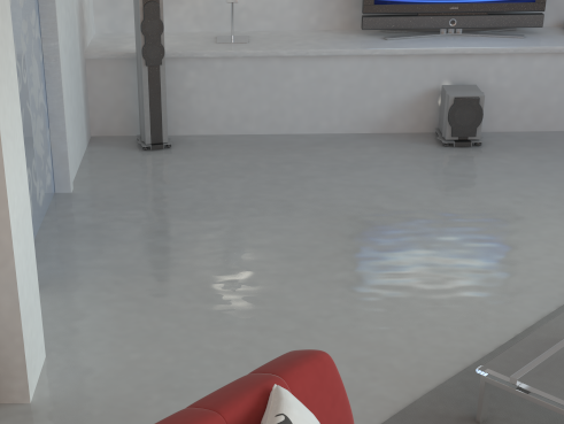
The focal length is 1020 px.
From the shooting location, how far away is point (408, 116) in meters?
7.80

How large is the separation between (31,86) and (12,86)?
6.22ft

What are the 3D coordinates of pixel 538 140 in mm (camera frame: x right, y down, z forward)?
(1870, -515, 7689)

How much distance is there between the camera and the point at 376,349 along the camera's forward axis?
482cm

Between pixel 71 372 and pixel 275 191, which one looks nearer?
pixel 71 372

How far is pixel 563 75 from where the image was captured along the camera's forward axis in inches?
304

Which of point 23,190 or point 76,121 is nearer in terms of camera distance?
point 23,190

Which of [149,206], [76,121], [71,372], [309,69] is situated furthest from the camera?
[309,69]

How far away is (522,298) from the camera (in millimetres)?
5338

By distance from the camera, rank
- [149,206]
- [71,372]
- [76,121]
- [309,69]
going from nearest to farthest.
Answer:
1. [71,372]
2. [149,206]
3. [76,121]
4. [309,69]

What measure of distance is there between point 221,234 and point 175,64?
1998mm

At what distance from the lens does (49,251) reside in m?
5.80

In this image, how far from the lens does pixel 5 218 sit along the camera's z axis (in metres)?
4.00

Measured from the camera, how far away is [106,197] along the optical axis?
6585 millimetres

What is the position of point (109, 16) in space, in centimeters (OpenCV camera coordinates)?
(-135, -153, 800)

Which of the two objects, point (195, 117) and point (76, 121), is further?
point (195, 117)

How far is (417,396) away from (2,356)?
1799 millimetres

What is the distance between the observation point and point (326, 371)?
3408 mm

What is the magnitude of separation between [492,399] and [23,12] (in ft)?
10.9

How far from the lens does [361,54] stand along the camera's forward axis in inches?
297

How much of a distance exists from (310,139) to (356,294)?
2.54 m

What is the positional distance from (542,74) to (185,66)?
2.62 metres

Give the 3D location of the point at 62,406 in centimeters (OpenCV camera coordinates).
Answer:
(-95, 84, 432)
